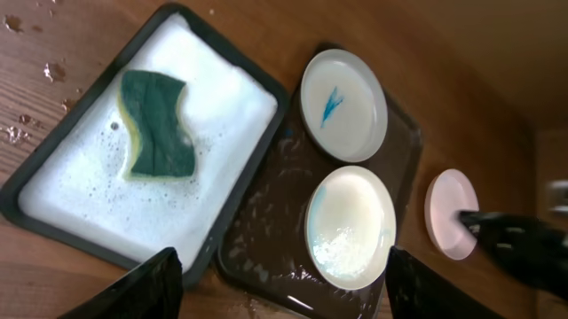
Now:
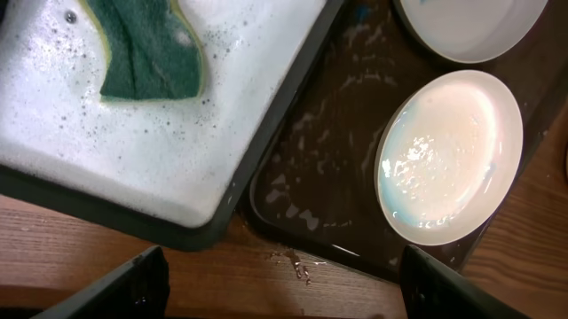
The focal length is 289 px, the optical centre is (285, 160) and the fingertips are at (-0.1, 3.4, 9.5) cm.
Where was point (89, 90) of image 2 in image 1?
[115, 171]
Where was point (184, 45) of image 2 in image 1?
[187, 145]
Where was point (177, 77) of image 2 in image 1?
[181, 163]
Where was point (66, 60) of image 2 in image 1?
[105, 151]
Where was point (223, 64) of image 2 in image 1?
[205, 158]
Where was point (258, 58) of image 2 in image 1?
[227, 155]
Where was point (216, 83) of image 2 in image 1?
[200, 170]
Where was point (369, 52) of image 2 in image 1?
[294, 155]
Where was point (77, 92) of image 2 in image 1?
[107, 171]
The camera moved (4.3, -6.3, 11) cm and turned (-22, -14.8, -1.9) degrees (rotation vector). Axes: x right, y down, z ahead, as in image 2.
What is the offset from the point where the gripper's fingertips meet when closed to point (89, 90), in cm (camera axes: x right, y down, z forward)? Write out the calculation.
Match in image 1: (115, 171)
Lens distortion: small
Corrected for the turn = (115, 171) rotated by (22, 14.8, 1.9) degrees = (199, 56)
Disparity in x = 199 - 89 = 110 px
Pixels from centre = 199 - 285 = -86 px
Depth = (focal length * move right - pixels from centre * move ahead) / disparity = (289 * 4.3 - (-86) * 11) / 110 = (1242.7 - (-946)) / 110 = 2188.7 / 110 = 19.9 cm
Right of the camera ≈ -13.7 cm
Down from the camera ≈ -4.9 cm
Offset = (right, down, depth) - fingertips = (-13.7, -4.9, 19.9) - (-0.1, 3.4, 9.5) = (-13.6, -8.3, 10.4) cm
Is that point where the fingertips would close? no
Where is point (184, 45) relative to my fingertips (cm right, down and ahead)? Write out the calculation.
Match in image 1: (187, 145)
Lens distortion: small
Corrected for the turn = (187, 145) rotated by (22, 14.8, 1.9) degrees = (263, 27)
Disparity in x = 263 - 184 = 79 px
Pixels from centre = 263 - 285 = -22 px
Depth = (focal length * move right - pixels from centre * move ahead) / disparity = (289 * 4.3 - (-22) * 11) / 79 = (1242.7 - (-242)) / 79 = 1484.7 / 79 = 18.8 cm
Right of the camera = (x - centre x) * depth / focal length = (184 - 285) * 18.8 / 289 = -6.6 cm
Down from the camera = (y - centre y) * depth / focal length = (45 - 160) * 18.8 / 289 = -7.5 cm
Offset = (right, down, depth) - fingertips = (-6.6, -7.5, 18.8) - (-0.1, 3.4, 9.5) = (-6.5, -10.9, 9.3) cm
Is that point where the fingertips would close? no
